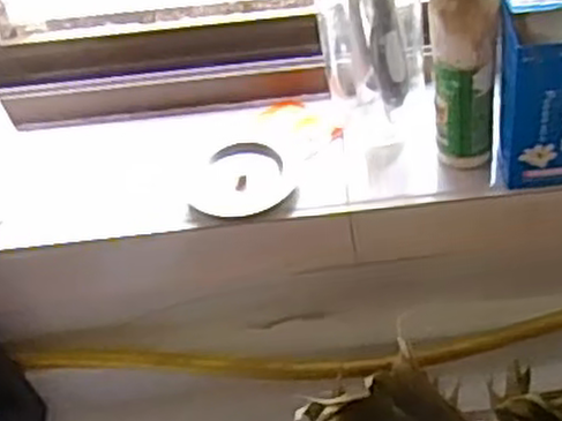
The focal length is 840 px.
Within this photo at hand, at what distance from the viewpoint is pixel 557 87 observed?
505mm

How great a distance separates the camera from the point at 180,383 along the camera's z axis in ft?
2.335

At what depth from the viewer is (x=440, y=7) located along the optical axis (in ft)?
1.688

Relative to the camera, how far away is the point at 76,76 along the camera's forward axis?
2.422 feet

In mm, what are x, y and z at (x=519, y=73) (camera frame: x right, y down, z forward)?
(150, -85, 504)

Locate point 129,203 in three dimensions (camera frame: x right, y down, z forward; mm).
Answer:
(-103, -6, 627)

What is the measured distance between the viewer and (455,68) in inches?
20.90

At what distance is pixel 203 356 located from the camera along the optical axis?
2.187 feet

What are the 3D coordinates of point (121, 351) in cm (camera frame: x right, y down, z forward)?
(-11.7, 10.7, 67.9)

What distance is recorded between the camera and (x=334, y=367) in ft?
2.062

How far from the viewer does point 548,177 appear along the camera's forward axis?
0.570 m

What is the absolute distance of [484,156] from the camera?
59.7cm
